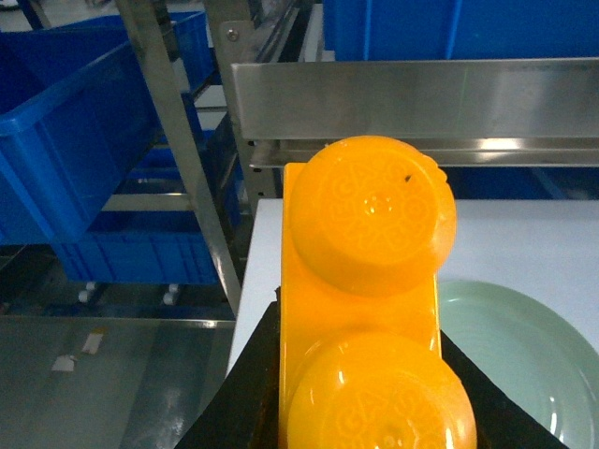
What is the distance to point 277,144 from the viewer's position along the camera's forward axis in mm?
416

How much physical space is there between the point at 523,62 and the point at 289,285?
324mm

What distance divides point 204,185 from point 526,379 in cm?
45.7

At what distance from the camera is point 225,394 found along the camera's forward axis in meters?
0.069

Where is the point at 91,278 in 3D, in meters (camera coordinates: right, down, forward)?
(-0.555, 0.109, 0.972)

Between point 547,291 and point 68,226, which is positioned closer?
point 547,291

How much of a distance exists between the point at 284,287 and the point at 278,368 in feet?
0.052

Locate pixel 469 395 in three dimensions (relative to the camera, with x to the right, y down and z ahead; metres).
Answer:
(0.029, 0.029, 0.070)

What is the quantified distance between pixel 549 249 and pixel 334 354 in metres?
0.419

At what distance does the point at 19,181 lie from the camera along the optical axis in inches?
16.59

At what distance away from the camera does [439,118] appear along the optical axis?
33.9 cm

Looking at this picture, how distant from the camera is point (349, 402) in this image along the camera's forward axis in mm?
59

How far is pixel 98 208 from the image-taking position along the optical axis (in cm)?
53.5

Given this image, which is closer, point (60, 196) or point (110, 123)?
point (60, 196)

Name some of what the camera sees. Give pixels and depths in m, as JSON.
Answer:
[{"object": "green plate", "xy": [524, 347], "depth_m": 0.327}, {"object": "metal rack", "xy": [179, 140], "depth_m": 0.507}, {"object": "blue crate", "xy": [65, 140], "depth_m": 0.455}, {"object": "yellow block", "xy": [365, 310], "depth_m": 0.070}]

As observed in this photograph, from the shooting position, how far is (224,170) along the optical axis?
24.80 inches

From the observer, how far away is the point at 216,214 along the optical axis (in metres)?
0.611

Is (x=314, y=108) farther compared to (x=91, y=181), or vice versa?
(x=91, y=181)
